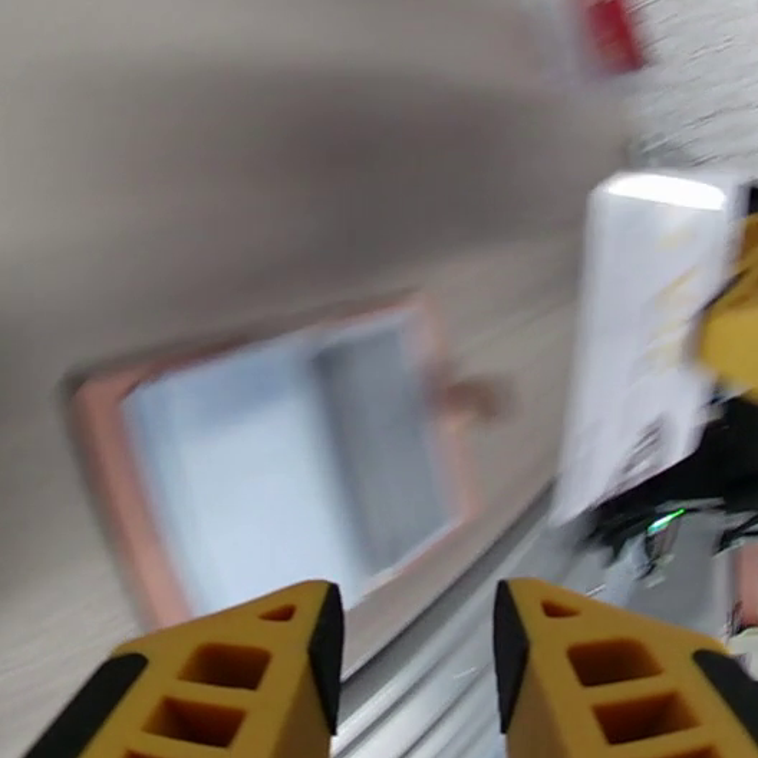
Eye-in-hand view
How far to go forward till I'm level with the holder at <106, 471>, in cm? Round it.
5 centimetres
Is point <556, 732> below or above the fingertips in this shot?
below
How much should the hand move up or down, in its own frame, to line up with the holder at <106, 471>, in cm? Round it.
down: 2 centimetres
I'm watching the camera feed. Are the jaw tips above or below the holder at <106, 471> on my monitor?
below
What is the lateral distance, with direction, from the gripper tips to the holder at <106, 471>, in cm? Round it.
left: 8 centimetres
